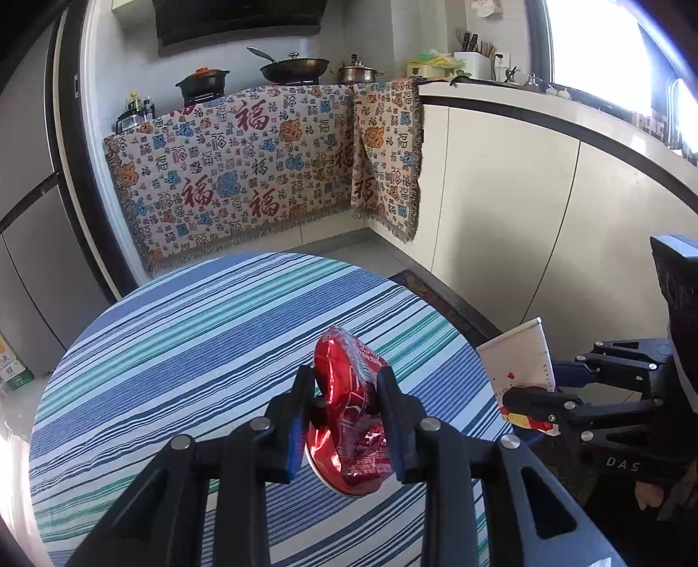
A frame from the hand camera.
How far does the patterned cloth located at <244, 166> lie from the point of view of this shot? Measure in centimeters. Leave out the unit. 79.4
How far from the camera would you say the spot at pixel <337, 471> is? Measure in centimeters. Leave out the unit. 9.2
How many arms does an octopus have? An octopus has eight arms.
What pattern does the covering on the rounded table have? It has stripes in blue, green and white.
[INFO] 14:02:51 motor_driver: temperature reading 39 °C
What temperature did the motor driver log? The motor driver logged a temperature of 39 °C.
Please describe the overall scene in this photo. A black gripper holds a crumpled, shiny item over a rounded table in a kitchen, while a second gripper on the right holds another item. Behind them are pale cabinets and a counter with cookware on it, and a bright window is at the upper right.
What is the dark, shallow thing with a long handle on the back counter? A frying pan
